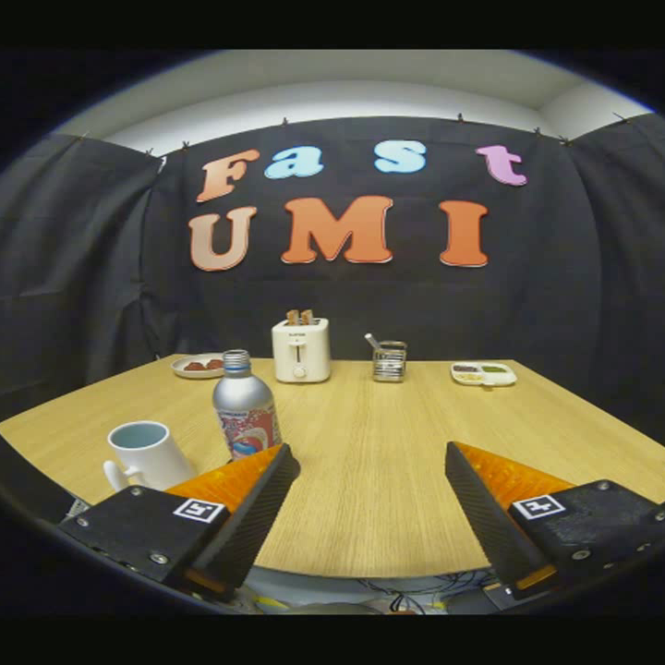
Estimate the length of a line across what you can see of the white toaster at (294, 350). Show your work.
Real span ≈ 14.3 cm
Endpoints: (273, 352), (329, 349)
Apparent span = √((329 − 273)² + (352 − 349)²) = 56 px
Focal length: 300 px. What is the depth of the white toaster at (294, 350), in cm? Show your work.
Depth = focal length × real span / apparent span = 300 × 14.3 / 56 = 76.6 cm
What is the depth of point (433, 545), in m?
0.210
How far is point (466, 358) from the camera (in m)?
0.934
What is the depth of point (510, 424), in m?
0.471
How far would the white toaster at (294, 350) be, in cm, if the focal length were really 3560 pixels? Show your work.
Depth = focal length × real span / apparent span = 3560 × 14.3 / 56 = 909.1 cm
